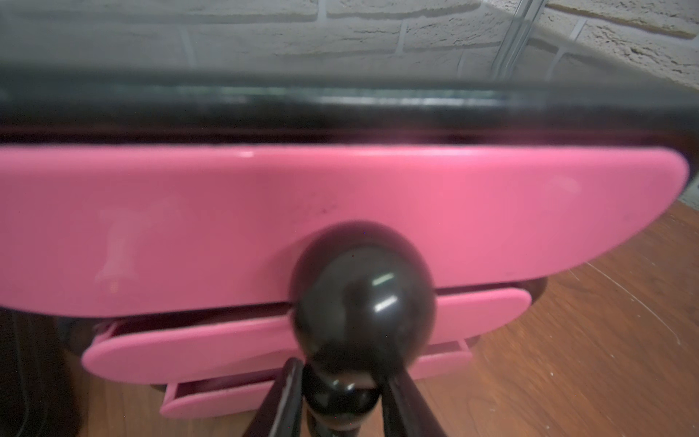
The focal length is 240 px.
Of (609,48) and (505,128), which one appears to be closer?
(505,128)

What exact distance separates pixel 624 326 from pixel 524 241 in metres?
0.260

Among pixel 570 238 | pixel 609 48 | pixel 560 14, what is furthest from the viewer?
pixel 560 14

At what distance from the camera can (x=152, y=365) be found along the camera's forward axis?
0.088 m

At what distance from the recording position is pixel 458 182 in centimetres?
5.3

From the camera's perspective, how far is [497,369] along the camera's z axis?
0.608 ft

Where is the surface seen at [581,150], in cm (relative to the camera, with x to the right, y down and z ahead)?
(5.2, -1.5, 5.4)

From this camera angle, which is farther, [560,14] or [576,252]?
[560,14]

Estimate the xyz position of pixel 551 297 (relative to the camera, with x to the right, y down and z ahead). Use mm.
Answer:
(194, 65, 228)

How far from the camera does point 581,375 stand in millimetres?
188

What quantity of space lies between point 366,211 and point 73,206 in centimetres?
5.6

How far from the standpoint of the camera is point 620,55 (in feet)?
1.262

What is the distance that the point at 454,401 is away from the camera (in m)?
0.170

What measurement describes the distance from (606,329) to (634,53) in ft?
1.386

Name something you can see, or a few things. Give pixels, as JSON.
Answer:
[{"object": "black knob", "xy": [340, 397]}]

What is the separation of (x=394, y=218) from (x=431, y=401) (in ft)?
0.551

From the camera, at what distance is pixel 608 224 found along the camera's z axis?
67 mm

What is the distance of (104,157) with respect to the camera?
0.042 m
